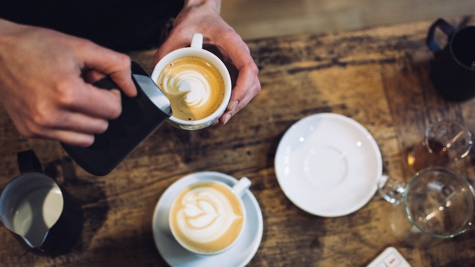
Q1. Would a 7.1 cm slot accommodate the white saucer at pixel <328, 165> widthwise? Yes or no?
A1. no

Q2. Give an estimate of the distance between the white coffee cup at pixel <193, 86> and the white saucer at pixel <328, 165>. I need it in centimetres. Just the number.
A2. 23.7

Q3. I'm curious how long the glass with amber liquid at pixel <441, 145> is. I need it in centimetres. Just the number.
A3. 9.7

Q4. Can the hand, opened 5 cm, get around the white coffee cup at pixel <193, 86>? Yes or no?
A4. no

